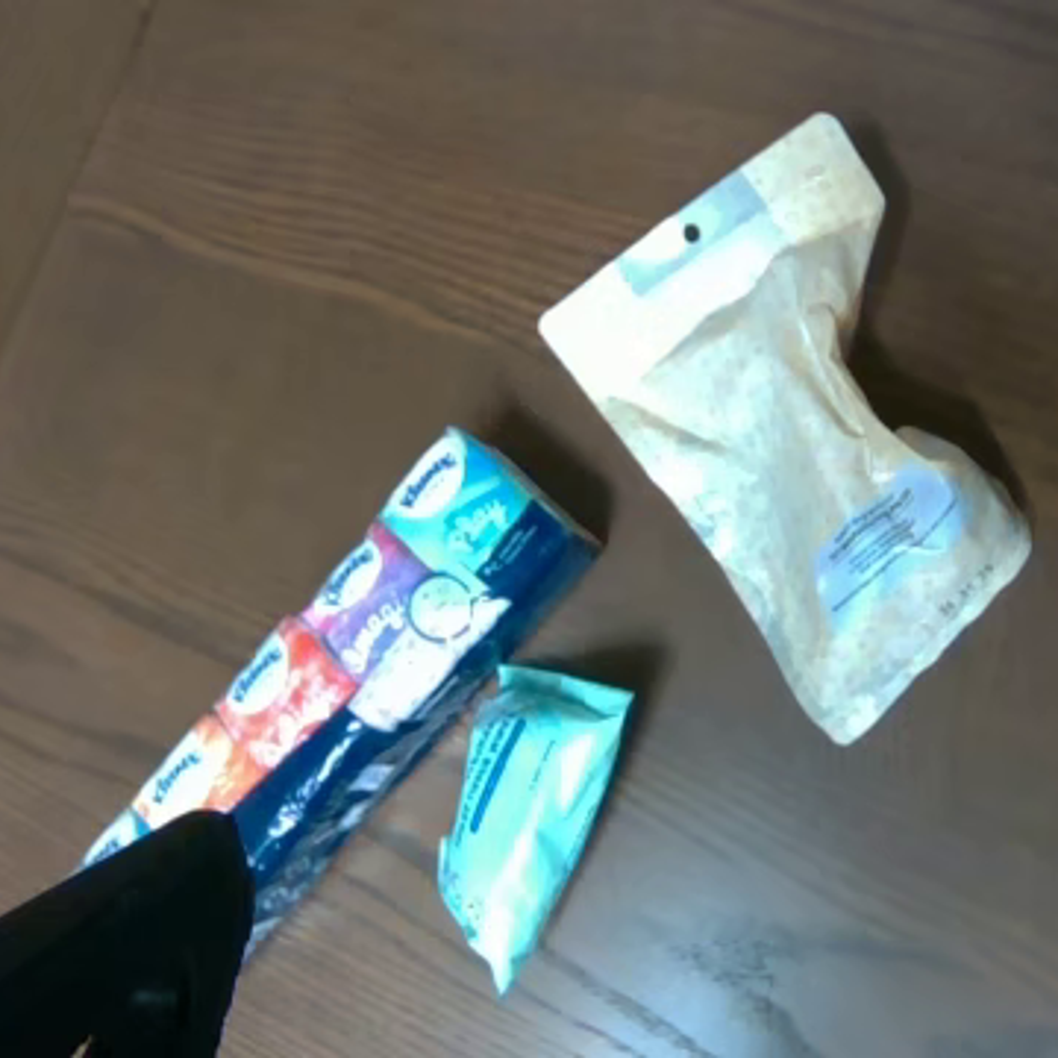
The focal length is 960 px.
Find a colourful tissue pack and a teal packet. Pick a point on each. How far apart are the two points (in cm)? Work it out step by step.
Colourful tissue pack: at (354, 674), depth ≈ 38.6 cm
Teal packet: at (530, 809), depth ≈ 37.0 cm
Difference in the image plane ≈ 8.9 cm
Depth difference = 38.6 − 37.0 = 1.6 cm
Total distance = √(difference in the image plane² + depth difference²) = √(8.9² + 1.6²) = 9.0 cm
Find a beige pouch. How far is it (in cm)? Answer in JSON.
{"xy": [824, 483], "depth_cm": 37.0}
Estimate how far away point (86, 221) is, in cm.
54.2
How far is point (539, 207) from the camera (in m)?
0.475
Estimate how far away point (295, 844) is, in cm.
39.4
